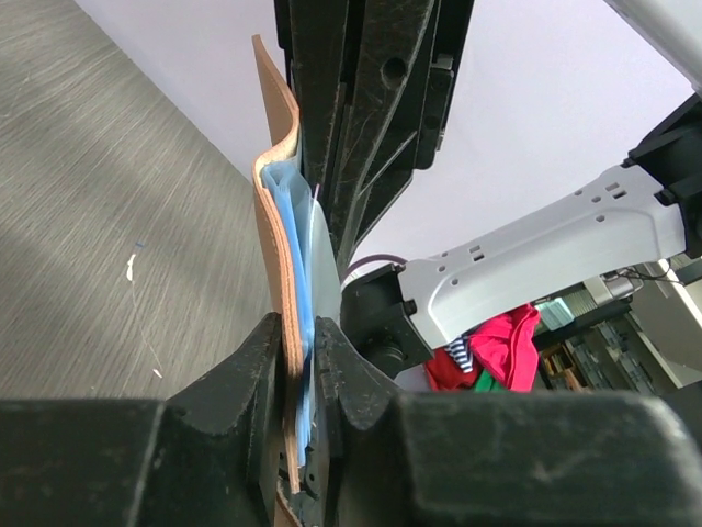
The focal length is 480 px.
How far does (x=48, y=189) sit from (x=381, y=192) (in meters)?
0.268

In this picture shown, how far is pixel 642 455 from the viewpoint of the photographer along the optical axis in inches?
1.33

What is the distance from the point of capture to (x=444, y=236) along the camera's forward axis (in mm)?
742

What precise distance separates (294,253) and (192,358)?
278 millimetres

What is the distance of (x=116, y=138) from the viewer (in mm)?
430

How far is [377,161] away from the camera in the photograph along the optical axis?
0.611 feet

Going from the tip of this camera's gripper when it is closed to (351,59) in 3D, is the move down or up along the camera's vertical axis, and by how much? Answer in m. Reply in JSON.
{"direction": "up", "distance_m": 0.088}

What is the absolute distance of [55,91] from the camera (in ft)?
1.283

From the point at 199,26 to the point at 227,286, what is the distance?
316 millimetres

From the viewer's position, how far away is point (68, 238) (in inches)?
12.73

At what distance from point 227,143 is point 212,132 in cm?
2.4

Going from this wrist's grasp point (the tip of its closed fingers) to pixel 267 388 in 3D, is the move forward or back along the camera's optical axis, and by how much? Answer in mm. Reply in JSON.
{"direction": "back", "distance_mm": 59}

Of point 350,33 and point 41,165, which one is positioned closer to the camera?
point 350,33

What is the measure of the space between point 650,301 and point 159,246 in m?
0.870

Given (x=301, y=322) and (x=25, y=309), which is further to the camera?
(x=25, y=309)

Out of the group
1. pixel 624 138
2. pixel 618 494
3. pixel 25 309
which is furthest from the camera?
pixel 624 138

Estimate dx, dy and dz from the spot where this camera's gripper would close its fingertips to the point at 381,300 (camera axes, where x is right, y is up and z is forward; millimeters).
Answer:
(41, -12, 254)

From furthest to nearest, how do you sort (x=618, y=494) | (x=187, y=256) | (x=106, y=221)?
(x=187, y=256) > (x=106, y=221) > (x=618, y=494)

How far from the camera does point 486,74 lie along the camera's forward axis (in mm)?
597

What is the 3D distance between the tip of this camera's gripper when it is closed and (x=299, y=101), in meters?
0.077

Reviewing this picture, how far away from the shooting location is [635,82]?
1.989 ft

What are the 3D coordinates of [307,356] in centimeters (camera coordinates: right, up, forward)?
(-1.1, -2.3, 11.8)

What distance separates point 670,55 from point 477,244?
0.550 feet

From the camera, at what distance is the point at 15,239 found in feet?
0.941

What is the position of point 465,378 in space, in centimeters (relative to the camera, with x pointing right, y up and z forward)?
(18.5, -18.8, 79.7)

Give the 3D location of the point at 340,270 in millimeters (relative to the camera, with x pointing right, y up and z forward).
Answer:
(-4, -3, 175)

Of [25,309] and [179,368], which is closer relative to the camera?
[25,309]
